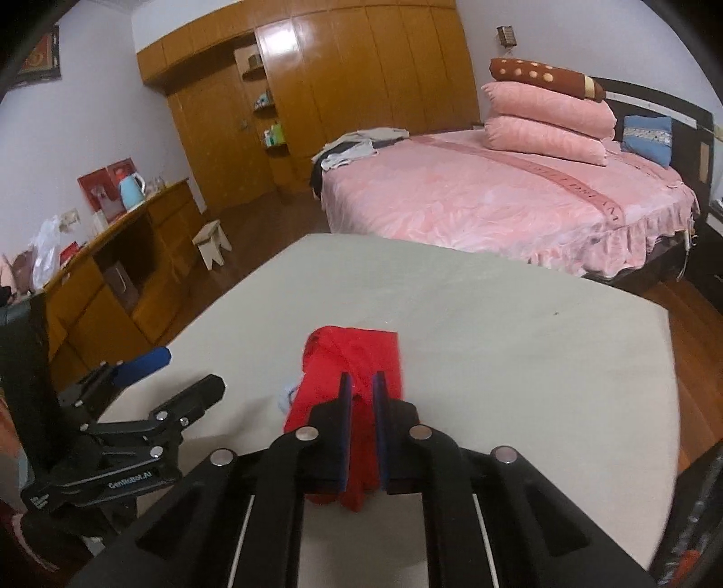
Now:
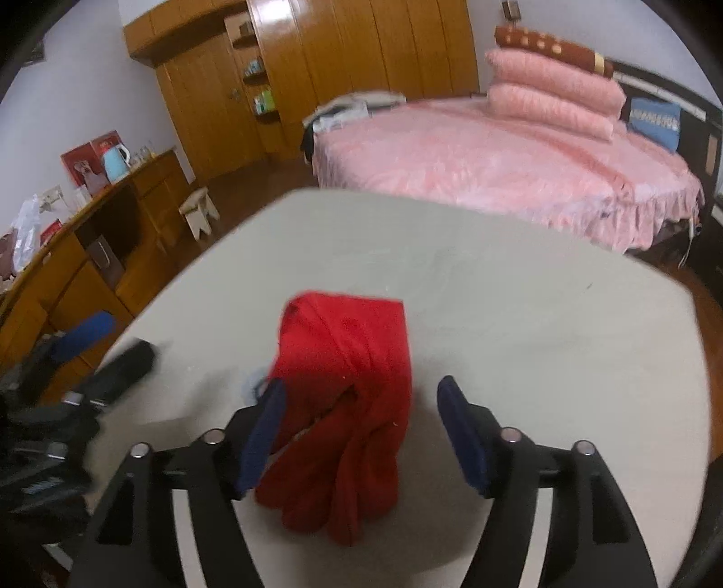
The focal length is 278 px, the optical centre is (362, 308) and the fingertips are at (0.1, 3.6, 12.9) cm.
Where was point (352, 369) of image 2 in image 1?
[361, 382]
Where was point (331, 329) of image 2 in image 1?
[343, 352]
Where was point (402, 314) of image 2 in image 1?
[396, 341]
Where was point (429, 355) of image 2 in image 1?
[422, 374]
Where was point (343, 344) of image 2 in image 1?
[354, 364]
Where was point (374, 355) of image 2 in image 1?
[377, 372]
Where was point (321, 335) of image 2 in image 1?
[339, 358]
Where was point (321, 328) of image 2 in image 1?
[338, 352]
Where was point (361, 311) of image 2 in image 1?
[365, 339]
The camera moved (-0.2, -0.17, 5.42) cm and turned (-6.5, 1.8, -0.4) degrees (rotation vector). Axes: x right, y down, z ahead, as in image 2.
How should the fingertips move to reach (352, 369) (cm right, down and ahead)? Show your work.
In image 1: (361, 382)
Lens distortion: small
Corrected for the turn = (361, 382) rotated by (6.5, -1.8, 0.4) degrees = (352, 349)
Parallax in y = 349 - 369 = -20 px
Pixels from centre = 349 - 308 = 41 px
Depth = (focal length · move down - pixels from centre · move ahead) / parallax = (278 · (-0.17) - 41 · 5.42) / (-20) = (-47.26 - 222.22) / (-20) = -269.48 / (-20) = 13.5 cm
Right of the camera = (x - centre x) · depth / focal length = (352 - 362) · 13.5 / 278 = -0.5 cm
Down from the camera = (y - centre y) · depth / focal length = (369 - 308) · 13.5 / 278 = 3.0 cm
Offset = (right, down, depth) - fingertips = (-0.5, 3.0, 13.5) - (0.1, 3.6, 12.9) = (-0.6, -0.6, 0.6) cm
Between the fingers? maybe
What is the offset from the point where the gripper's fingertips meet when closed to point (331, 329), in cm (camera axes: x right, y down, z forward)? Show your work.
In image 1: (343, 352)
Lens distortion: small
Corrected for the turn = (343, 352) rotated by (6.5, -1.8, 0.4) degrees = (334, 320)
Parallax in y = 320 - 329 = -9 px, too small to triangulate
Depth by eye ≈ 14.1 cm
Right of the camera = (x - centre x) · depth / focal length = (331 - 362) · 14.1 / 278 = -1.6 cm
Down from the camera = (y - centre y) · depth / focal length = (329 - 308) · 14.1 / 278 = 1.1 cm
Offset = (right, down, depth) - fingertips = (-1.6, 1.1, 14.1) - (0.1, 3.6, 12.9) = (-1.7, -2.5, 1.2) cm
Between the fingers? no
